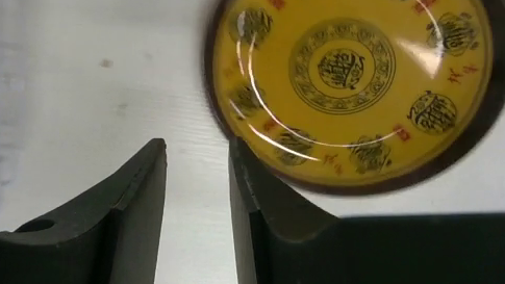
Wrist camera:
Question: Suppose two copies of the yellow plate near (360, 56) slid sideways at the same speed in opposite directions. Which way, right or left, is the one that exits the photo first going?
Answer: right

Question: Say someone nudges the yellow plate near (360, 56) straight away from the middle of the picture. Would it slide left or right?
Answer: right

